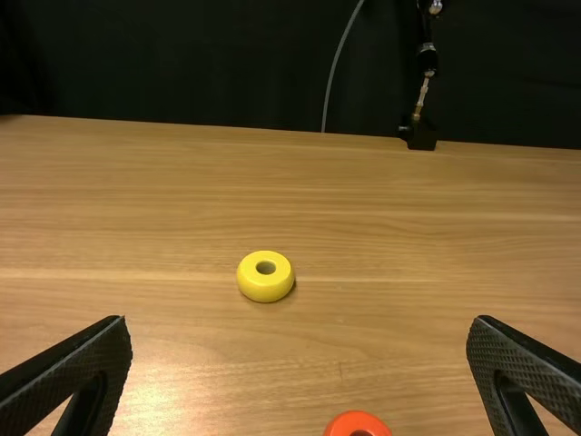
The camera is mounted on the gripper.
Which one is more distant from the lens: the spot at (142, 222) or the spot at (178, 43)? -> The spot at (178, 43).
In this picture, how far from the camera is the spot at (364, 351)? -> 26.1 cm.
Give the depth of the spot at (539, 69) relative to the camera. -> 67.1 cm.
Please compare the spot at (386, 37) and the spot at (379, 173) and say which is nearer to the camera. -> The spot at (379, 173).
Estimate the true distance between the spot at (386, 37) and the spot at (364, 351). -> 54.1 cm.
Is the spot at (19, 242) at less than 50 cm from the camera? -> Yes.
How distant is the spot at (19, 242) from the spot at (539, 69)? -> 85.7 cm.
